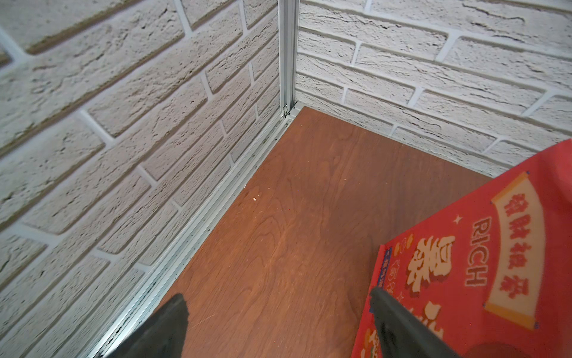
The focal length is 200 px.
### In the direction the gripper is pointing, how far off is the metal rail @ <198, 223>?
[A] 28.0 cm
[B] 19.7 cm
A

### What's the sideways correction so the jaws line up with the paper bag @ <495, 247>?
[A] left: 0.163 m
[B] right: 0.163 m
B

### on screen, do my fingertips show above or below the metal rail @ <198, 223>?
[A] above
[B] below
B

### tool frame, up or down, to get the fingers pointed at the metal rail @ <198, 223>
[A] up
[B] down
B

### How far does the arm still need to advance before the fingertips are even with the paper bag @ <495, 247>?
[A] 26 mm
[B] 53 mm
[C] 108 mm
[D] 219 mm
B

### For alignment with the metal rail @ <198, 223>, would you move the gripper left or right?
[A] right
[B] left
B

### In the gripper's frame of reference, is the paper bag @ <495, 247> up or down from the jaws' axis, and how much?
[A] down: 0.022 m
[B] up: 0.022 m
A

